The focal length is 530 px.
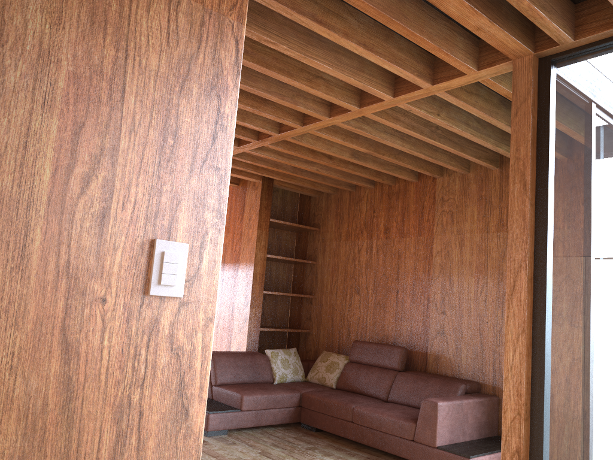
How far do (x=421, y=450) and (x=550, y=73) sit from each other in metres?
2.55

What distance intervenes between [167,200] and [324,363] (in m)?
4.14

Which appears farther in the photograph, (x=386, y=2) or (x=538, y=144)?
(x=538, y=144)

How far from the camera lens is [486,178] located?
448 cm

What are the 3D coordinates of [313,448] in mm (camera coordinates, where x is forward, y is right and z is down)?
(3964, -9, 1607)

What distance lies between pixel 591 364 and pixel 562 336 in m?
0.15

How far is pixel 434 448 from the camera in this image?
140 inches

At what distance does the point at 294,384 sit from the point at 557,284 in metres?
3.13

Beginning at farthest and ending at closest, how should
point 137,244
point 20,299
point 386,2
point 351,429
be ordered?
point 351,429 > point 386,2 > point 137,244 > point 20,299

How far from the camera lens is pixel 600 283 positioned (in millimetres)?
2188

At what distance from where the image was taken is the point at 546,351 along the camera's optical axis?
2.30 metres

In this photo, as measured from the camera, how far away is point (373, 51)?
8.55ft

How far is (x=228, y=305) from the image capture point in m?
5.64

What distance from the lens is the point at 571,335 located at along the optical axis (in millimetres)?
2241

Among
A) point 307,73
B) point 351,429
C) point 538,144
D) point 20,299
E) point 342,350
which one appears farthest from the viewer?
point 342,350

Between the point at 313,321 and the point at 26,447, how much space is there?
194 inches

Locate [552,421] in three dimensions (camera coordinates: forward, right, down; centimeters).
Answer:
(225, 101, 80)

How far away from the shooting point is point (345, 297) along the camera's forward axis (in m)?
5.53

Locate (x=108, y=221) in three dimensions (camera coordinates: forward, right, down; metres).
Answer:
(1.12, -0.44, -0.02)

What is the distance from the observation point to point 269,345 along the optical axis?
5981 mm

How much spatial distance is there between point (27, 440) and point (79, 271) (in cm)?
33

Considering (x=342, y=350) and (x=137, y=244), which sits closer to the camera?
(x=137, y=244)

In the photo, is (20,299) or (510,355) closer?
(20,299)
